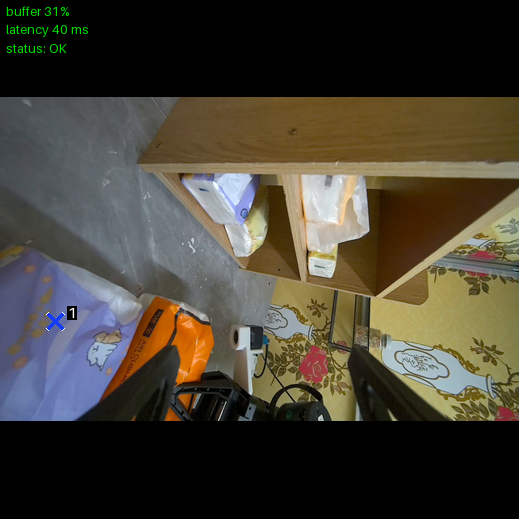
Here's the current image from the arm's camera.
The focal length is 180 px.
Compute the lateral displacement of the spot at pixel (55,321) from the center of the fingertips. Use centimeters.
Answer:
About 13.1 centimeters left, I think.
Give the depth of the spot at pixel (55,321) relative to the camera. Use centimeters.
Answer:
About 11.6 centimeters from the camera.
